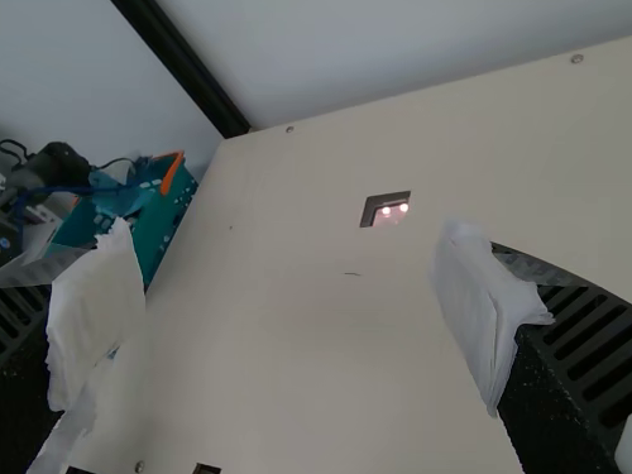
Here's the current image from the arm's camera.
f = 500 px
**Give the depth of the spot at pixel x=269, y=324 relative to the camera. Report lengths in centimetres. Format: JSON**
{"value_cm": 61}

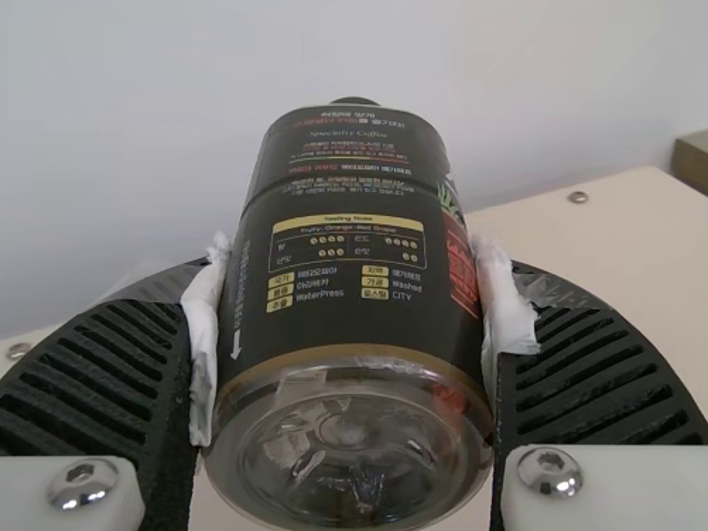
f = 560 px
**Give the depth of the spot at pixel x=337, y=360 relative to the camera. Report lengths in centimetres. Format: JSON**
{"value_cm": 9}

